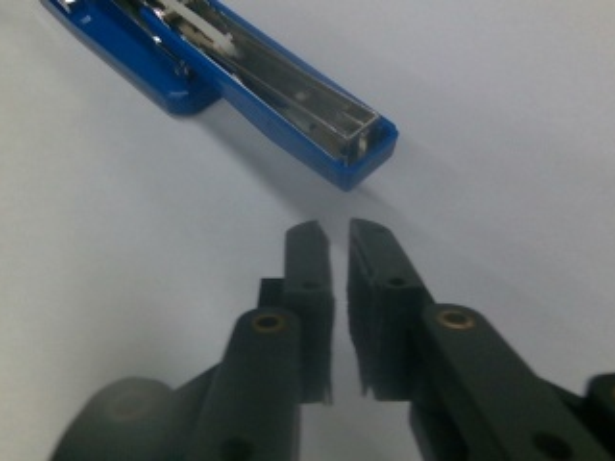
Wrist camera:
### How far is the stapler at [275, 81] from where the picture was taken? Reply in plain English.
It's roughly 136 millimetres from the lens.

### what depth is the surface at [602, 95] at
Reply in plain English.
It's 174 millimetres away.

### Relative to the camera, is the surface at [237, 302] nearer than the surface at [75, 183]?
Yes.

### what is distance of the surface at [25, 246] to the camera
Reply in plain English.
Estimated at 151 millimetres.

### What depth would a depth sensor at the camera report for the surface at [77, 256]? Reply in plain English.
Roughly 149 millimetres from the viewpoint.

